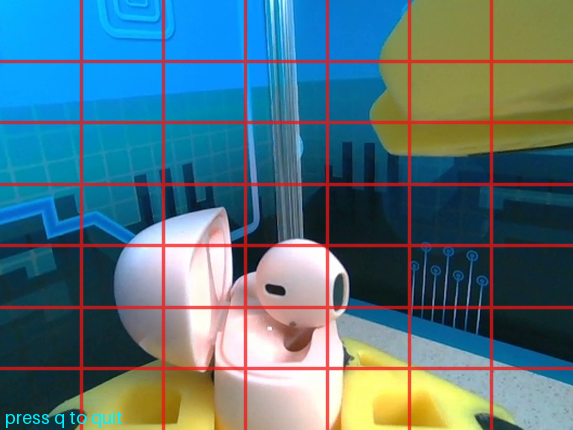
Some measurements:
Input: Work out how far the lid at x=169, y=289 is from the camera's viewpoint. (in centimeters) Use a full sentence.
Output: Relative to the camera, the lid at x=169, y=289 sits at a depth of 5.8 cm.
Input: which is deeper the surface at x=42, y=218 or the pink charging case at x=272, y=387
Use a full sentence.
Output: Of the two, the surface at x=42, y=218 and the pink charging case at x=272, y=387, the farther is the surface at x=42, y=218.
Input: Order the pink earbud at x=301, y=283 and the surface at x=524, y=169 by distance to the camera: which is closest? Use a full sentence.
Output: Comparing the pink earbud at x=301, y=283 and the surface at x=524, y=169, the smaller distance from the camera belongs to the pink earbud at x=301, y=283.
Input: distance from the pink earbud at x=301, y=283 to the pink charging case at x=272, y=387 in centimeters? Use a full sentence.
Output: The distance separating the pink earbud at x=301, y=283 and the pink charging case at x=272, y=387 is roughly 1.8 cm.
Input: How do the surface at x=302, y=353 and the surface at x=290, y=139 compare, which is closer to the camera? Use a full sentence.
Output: The surface at x=302, y=353 and the surface at x=290, y=139 differ in depth, and the closer of them is the surface at x=302, y=353.
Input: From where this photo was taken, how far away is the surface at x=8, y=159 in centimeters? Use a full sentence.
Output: The camera depth at the surface at x=8, y=159 is 45.3 cm.
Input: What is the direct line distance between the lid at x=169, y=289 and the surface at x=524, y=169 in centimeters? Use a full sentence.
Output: A straight line from the lid at x=169, y=289 to the surface at x=524, y=169 would be 64.4 cm long.
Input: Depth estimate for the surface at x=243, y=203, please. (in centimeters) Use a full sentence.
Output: Relative to the camera, the surface at x=243, y=203 sits at a depth of 76.7 cm.
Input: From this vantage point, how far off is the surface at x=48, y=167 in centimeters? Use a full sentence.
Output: The surface at x=48, y=167 sits 48.8 cm from the camera.
